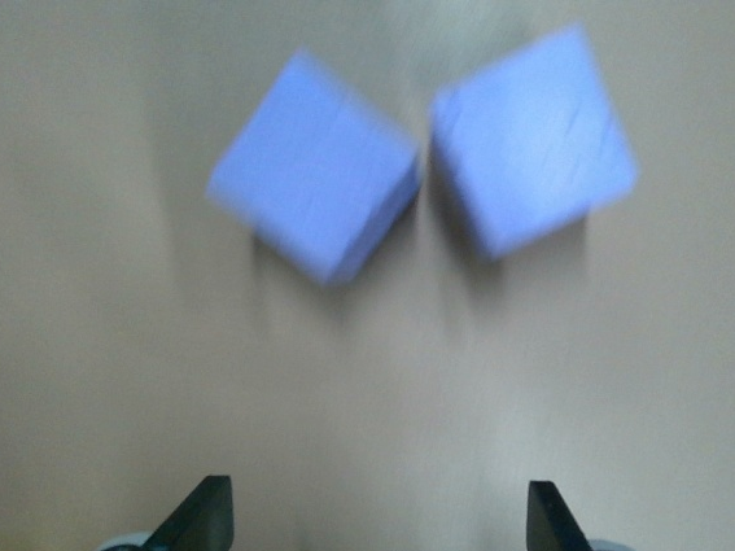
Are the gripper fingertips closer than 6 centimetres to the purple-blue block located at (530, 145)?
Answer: no
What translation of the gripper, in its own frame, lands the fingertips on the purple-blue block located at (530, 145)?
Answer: right: 5.4 centimetres; up: 12.3 centimetres; forward: 3.2 centimetres
